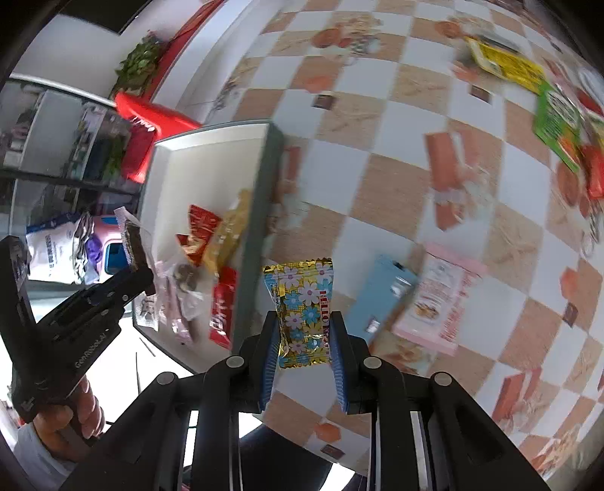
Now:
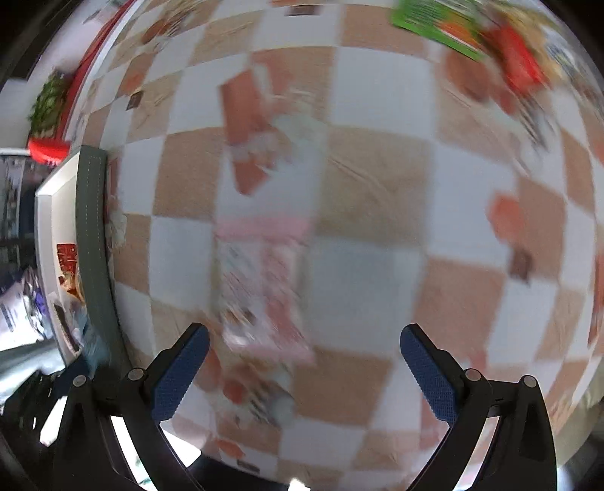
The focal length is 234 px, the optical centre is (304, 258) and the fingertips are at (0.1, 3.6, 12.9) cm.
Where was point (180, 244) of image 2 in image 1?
[374, 247]
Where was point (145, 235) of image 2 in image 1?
[333, 230]
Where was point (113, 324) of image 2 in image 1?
[249, 300]
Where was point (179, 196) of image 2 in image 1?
[383, 211]
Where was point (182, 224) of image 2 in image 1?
[383, 233]
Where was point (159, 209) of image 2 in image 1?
[358, 214]
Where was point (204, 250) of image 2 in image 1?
[398, 258]
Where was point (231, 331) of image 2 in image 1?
[409, 322]
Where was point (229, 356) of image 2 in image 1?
[385, 345]
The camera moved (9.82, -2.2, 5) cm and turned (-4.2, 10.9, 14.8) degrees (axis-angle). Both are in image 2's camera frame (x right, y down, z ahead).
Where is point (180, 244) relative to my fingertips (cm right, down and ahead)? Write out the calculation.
Same point in image 1: (374, 247)
Lens distortion: too large to triangulate
Depth by eye ≈ 13.8 cm
Right of the camera ≈ -8.1 cm
Down from the camera ≈ -0.9 cm
From the fingertips = (right, down, depth) - fingertips = (-8.1, -0.9, 13.8) - (0.1, 3.6, 12.9) = (-8.2, -4.5, 0.9) cm
Between the fingers? no
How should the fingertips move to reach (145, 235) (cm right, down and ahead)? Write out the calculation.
Same point in image 1: (333, 230)
Lens distortion: too large to triangulate
Depth by eye ≈ 14.5 cm
Right of the camera ≈ -12.0 cm
Down from the camera ≈ -1.7 cm
From the fingertips = (right, down, depth) - fingertips = (-12.0, -1.7, 14.5) - (0.1, 3.6, 12.9) = (-12.1, -5.3, 1.6) cm
Between the fingers? no
